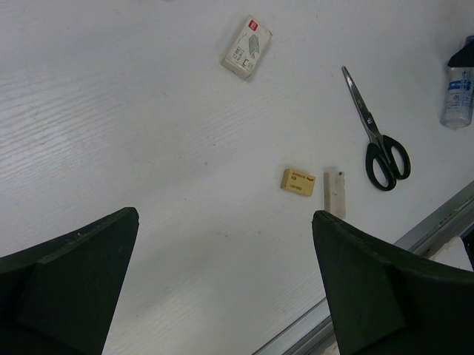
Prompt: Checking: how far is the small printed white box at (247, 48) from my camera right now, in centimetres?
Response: The small printed white box at (247, 48) sits about 27.8cm away.

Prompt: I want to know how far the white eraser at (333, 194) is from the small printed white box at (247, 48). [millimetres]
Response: Straight line: 175mm.

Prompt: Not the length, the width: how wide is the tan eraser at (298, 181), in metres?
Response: Around 0.022m across.

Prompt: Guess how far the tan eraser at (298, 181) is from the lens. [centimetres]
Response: About 29.9cm from the camera.

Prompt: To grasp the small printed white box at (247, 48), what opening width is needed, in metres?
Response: Somewhere near 0.029m.

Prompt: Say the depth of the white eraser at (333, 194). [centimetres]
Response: Maybe 31.5cm.

